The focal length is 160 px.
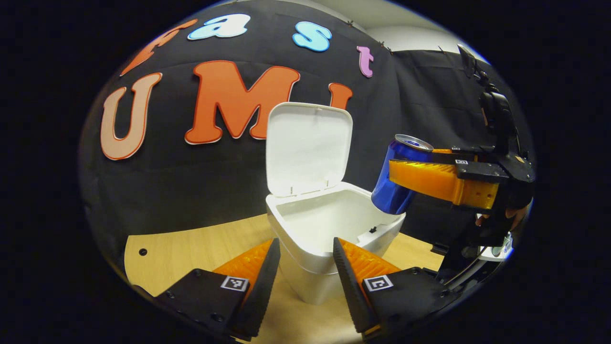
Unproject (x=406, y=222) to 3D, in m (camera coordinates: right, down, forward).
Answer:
(0.561, 0.293, 0.679)

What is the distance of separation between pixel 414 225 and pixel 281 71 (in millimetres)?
1067

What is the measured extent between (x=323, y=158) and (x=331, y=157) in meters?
0.02

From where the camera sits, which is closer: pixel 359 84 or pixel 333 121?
pixel 333 121

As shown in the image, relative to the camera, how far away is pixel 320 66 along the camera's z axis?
490 millimetres

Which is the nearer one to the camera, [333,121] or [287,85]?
[333,121]

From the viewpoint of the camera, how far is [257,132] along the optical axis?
18.73 inches

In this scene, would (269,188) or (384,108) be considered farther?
(384,108)

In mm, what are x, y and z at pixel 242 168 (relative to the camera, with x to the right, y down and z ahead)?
(-220, -32, 501)

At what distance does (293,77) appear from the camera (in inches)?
17.99

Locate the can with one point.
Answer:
(391, 198)

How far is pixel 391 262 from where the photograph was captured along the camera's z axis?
36.8 centimetres

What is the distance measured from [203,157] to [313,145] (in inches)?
13.81

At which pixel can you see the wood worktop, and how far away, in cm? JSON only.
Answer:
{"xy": [191, 248], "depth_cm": 37.0}

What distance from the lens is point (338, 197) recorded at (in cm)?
35.8

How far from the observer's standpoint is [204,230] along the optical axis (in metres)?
0.48

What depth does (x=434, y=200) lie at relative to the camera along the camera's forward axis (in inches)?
23.62

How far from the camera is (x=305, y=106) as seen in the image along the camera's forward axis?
0.833 feet

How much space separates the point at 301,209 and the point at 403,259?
0.42m
